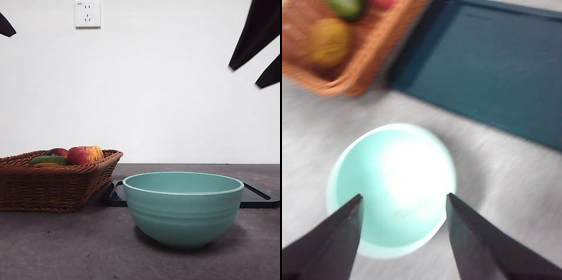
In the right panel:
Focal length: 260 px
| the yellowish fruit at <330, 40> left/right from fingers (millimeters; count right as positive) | -98 |
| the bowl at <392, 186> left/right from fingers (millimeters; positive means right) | -13 |
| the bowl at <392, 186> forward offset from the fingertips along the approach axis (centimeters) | 15.2 |
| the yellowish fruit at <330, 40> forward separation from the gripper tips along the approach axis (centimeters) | 27.2 |
